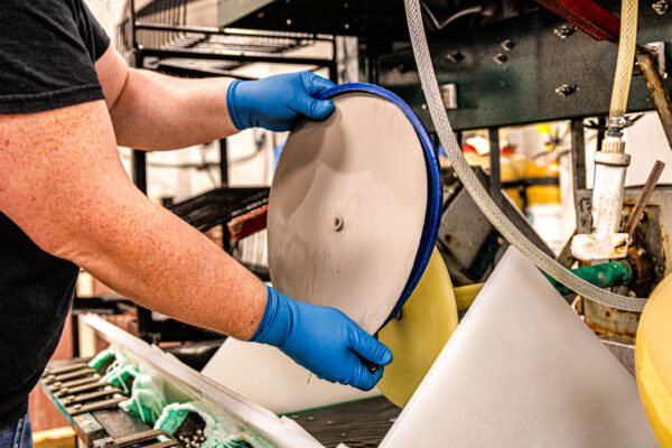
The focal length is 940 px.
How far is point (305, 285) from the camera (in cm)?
153.3
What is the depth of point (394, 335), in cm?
155.4
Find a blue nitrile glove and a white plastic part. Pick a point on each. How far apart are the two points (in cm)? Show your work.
Blue nitrile glove: pixel (322, 341), depth ≈ 132.7 cm
White plastic part: pixel (350, 208), depth ≈ 144.9 cm
Difference in the image plane ≈ 19.3 cm
Depth difference = 144.9 − 132.7 = 12.2 cm
Total distance = √(difference in the image plane² + depth difference²) = √(19.3² + 12.2²) = 22.8 cm
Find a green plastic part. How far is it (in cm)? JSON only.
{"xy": [599, 276], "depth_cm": 151.5}
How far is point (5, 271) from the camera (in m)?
1.240
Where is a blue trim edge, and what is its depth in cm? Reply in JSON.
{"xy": [431, 184], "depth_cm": 131.0}
